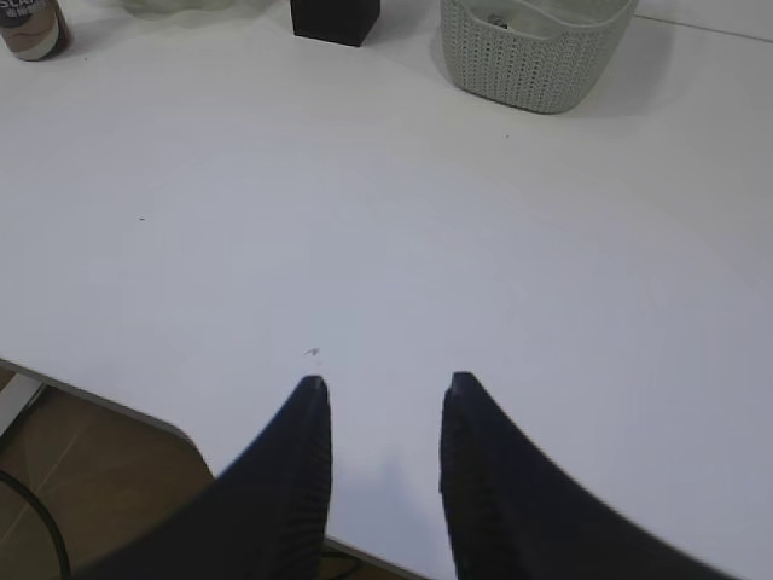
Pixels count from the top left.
(1) Work out how far the gripper fingertips are from the basket at (533, 54).
1) 0.421 meters
2) 1.455 meters
3) 0.783 meters
Solution: 1
